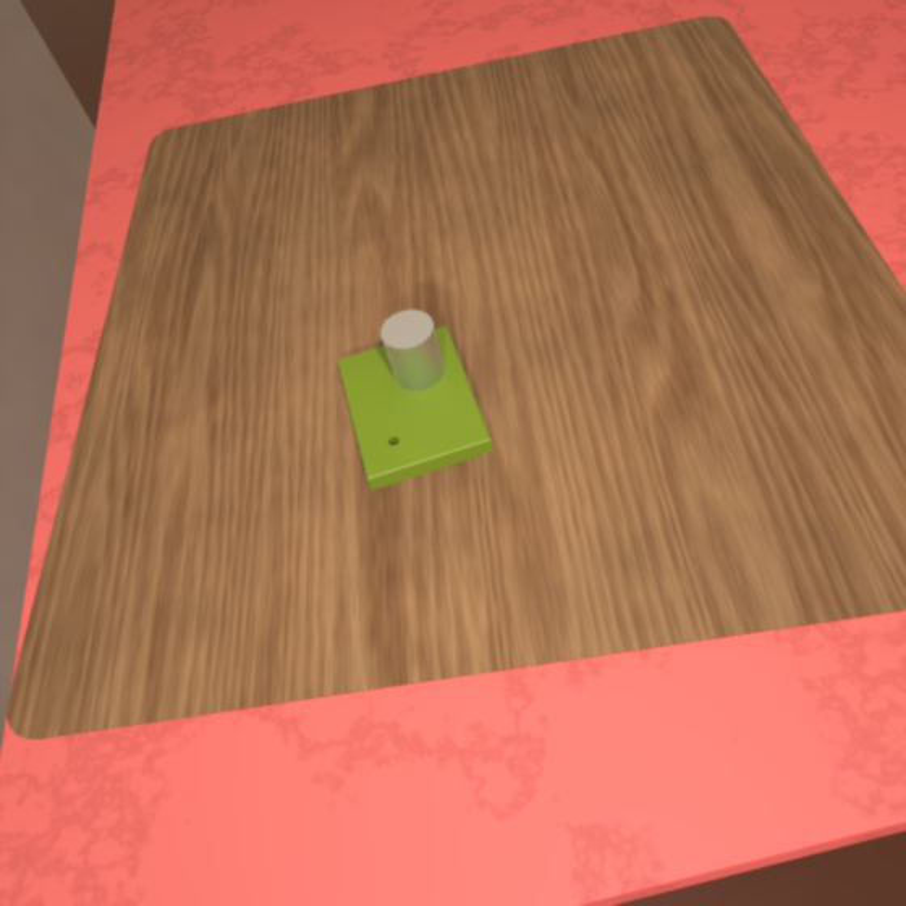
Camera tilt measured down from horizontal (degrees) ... 53°
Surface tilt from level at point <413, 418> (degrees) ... 0°
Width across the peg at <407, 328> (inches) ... 0.9 inches
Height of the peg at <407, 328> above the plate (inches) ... 1.0 inches
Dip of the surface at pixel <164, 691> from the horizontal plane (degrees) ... 0°
